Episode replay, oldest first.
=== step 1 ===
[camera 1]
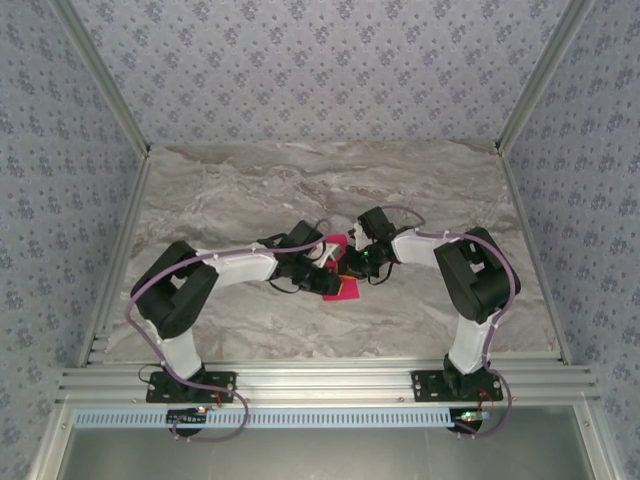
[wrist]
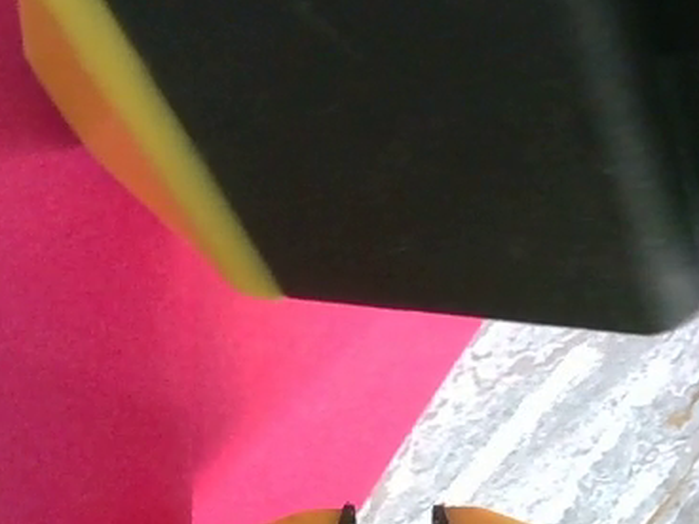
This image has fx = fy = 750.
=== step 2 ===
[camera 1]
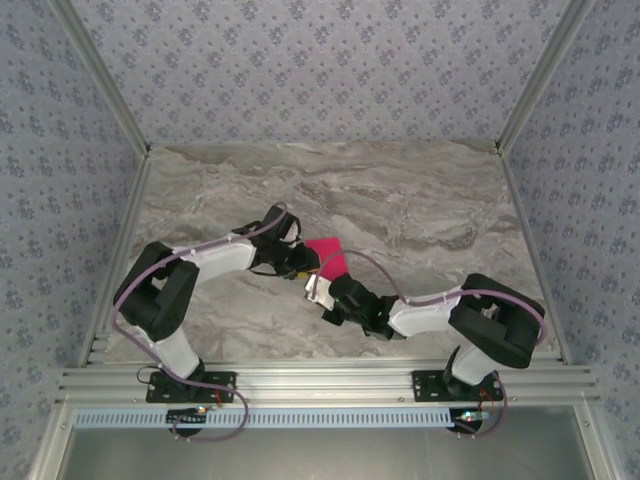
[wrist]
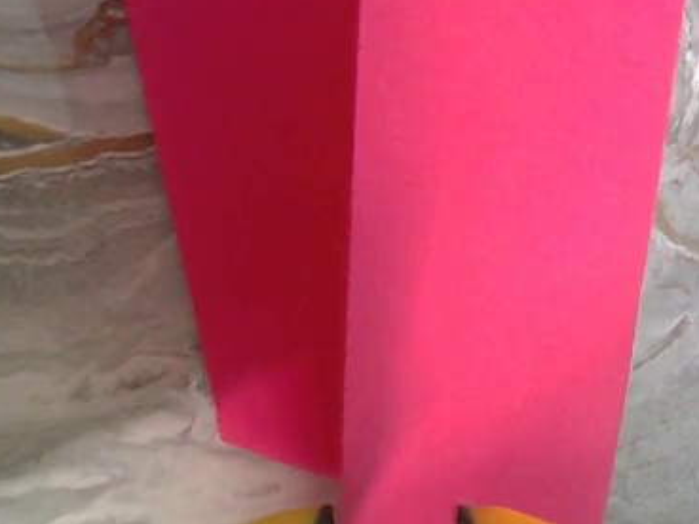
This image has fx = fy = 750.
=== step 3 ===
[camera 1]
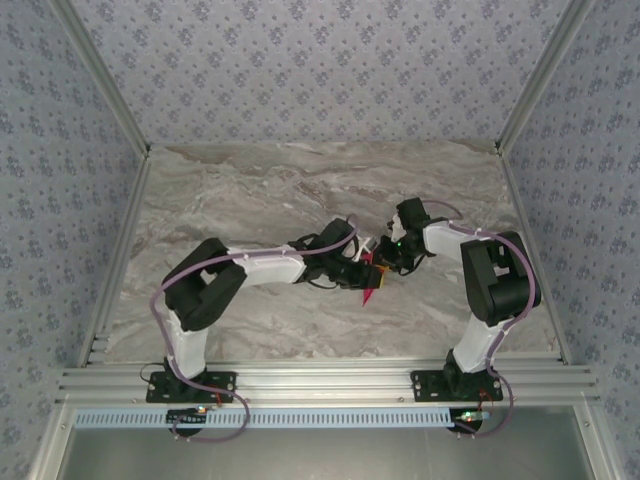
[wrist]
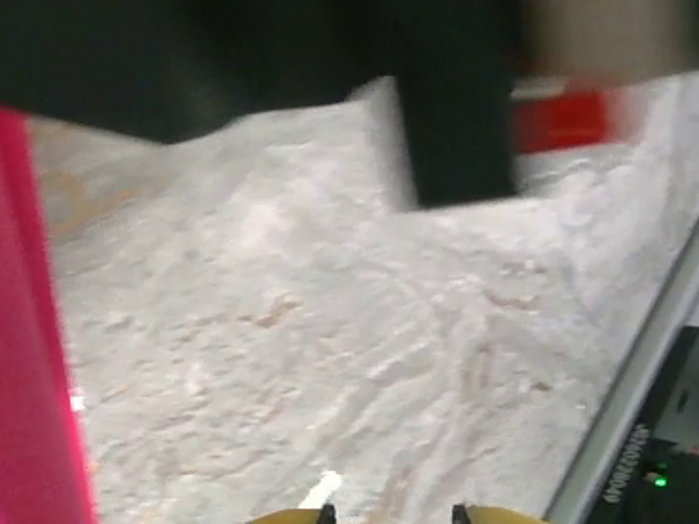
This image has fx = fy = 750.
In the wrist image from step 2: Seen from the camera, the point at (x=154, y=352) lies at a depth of 0.106 m.
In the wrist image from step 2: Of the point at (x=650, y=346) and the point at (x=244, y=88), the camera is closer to the point at (x=244, y=88).
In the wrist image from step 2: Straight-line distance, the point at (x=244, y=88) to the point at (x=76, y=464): 0.058 m.
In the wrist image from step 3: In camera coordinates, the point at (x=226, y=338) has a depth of 0.155 m.
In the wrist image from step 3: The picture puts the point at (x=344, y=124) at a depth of 0.176 m.
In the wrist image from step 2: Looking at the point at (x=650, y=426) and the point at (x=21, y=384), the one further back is the point at (x=650, y=426).
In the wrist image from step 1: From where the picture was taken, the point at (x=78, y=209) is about 0.094 m away.
